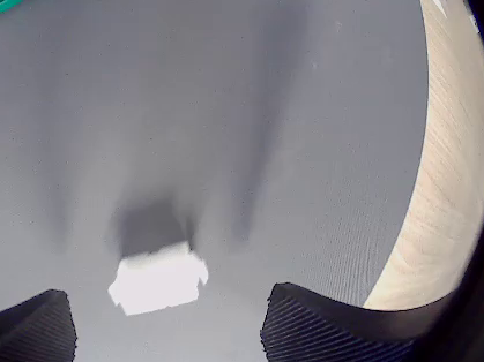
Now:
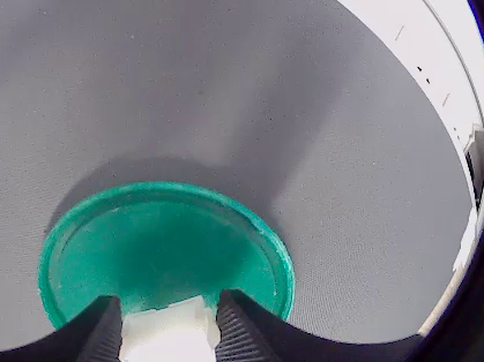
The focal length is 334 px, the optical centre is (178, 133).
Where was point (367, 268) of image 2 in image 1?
out of view
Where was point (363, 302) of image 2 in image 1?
out of view
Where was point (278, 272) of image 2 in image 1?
out of view
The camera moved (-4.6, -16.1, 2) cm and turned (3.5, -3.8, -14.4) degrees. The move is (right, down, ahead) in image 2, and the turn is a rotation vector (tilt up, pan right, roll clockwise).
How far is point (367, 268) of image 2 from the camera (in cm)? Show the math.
Match in image 1: out of view, so can't triangulate
Estimated depth ≈ 9.3 cm
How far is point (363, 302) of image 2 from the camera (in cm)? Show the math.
Match in image 1: out of view, so can't triangulate
Estimated depth ≈ 9.1 cm
